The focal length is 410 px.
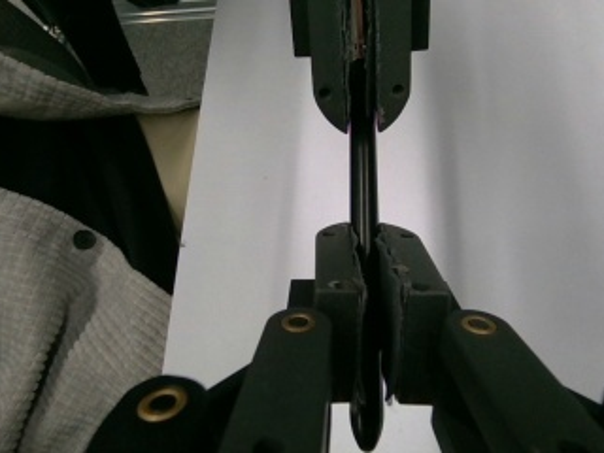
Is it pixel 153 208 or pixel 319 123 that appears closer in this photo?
pixel 319 123

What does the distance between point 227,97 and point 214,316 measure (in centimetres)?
13.1

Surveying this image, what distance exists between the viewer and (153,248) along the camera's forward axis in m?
0.306

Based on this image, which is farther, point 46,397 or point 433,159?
point 46,397

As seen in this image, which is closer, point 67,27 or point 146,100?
point 146,100

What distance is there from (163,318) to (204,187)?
10.7 centimetres

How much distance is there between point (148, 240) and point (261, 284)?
0.138m

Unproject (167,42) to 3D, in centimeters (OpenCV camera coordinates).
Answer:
(-32.6, -44.7, 100.7)

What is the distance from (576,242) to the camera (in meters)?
0.187

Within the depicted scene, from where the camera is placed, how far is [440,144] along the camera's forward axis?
0.216 metres

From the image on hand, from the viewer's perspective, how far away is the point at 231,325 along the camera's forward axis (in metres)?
0.203

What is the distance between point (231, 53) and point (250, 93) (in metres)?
0.035

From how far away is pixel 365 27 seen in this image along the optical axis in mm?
99

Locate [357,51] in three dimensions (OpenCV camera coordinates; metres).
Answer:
(0.014, -0.044, 0.102)

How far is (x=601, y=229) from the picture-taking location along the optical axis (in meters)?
0.187

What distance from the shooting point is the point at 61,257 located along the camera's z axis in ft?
0.954

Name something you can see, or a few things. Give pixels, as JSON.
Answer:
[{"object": "cord", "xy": [361, 178]}]

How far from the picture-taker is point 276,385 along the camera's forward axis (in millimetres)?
58
